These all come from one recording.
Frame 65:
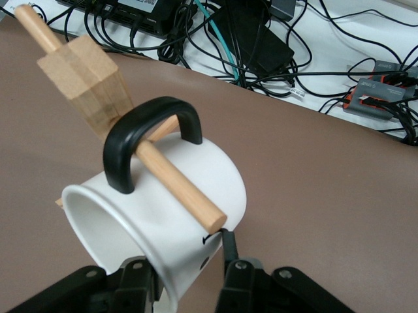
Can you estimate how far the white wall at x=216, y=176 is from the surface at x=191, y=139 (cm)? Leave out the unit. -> 2.8
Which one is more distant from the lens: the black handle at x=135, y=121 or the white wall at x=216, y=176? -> white wall
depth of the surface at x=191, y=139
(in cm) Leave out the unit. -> 15.8
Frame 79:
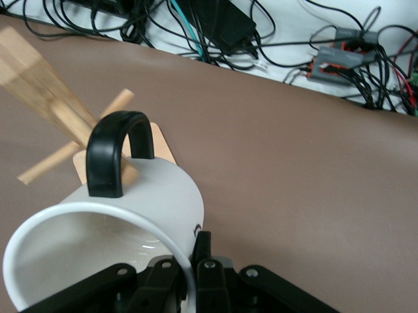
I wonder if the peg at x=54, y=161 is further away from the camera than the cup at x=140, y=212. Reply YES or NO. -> YES
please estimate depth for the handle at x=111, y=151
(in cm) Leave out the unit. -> 11.0
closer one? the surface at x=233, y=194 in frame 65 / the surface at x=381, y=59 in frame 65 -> surface at x=233, y=194 in frame 65
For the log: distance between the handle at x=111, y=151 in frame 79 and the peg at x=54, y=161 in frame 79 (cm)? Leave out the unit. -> 15.4
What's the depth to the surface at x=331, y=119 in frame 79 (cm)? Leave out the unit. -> 51.7
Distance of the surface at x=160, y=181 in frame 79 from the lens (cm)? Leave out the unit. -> 14.5
